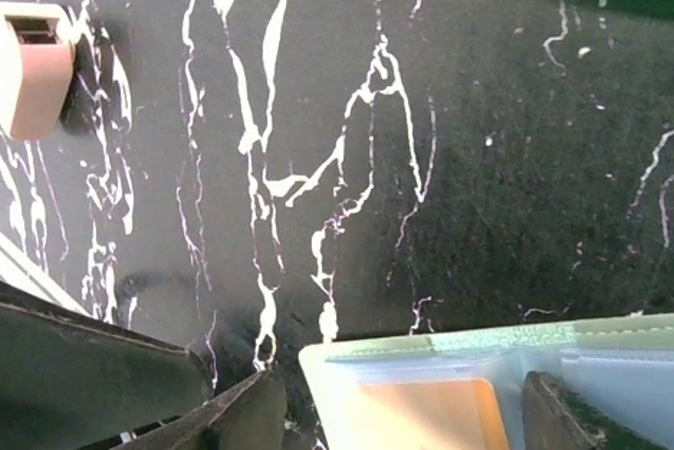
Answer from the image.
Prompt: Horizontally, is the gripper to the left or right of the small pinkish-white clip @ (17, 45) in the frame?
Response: Right.

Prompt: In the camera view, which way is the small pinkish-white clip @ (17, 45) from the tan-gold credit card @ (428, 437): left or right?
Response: Left.

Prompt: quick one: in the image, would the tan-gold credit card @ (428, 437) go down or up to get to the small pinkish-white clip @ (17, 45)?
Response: Up.

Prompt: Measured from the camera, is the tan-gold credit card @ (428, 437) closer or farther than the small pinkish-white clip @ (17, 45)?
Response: Closer.

